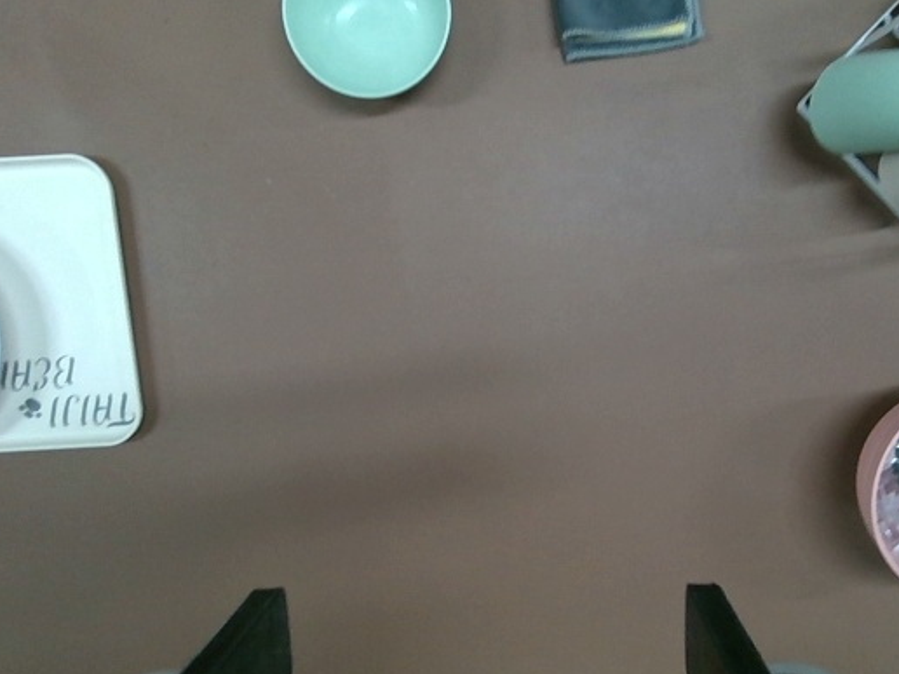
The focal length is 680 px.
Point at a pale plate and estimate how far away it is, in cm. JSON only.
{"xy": [47, 256], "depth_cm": 61.5}
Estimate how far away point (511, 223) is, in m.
0.614
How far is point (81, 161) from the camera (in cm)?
60.2
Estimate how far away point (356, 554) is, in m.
0.658
